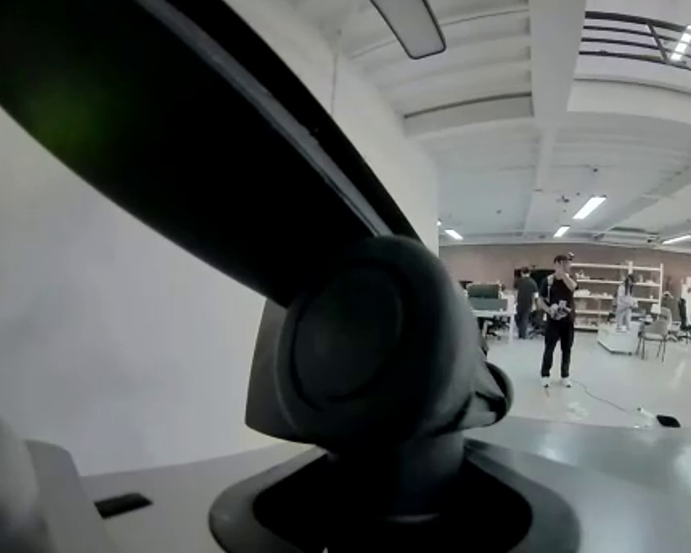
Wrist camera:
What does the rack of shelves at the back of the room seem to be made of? It looks like painted metal, though it is too far away to be certain.
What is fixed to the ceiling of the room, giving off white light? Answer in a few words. Long, narrow lights
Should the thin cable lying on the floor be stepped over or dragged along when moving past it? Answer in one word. Over
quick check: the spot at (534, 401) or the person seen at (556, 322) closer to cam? the spot at (534, 401)
